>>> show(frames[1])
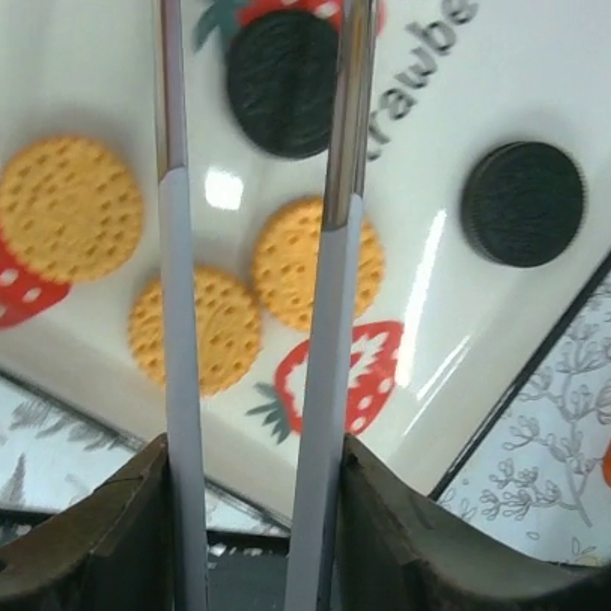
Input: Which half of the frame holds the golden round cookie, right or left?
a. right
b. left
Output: b.
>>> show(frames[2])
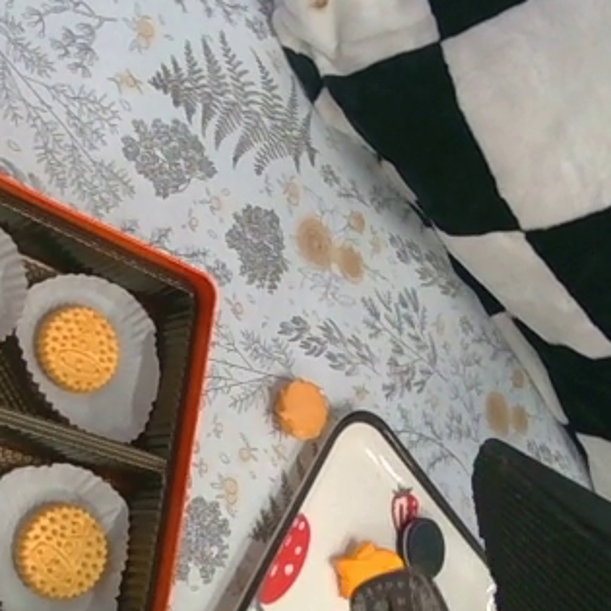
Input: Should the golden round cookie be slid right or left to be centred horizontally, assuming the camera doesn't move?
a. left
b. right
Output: b.
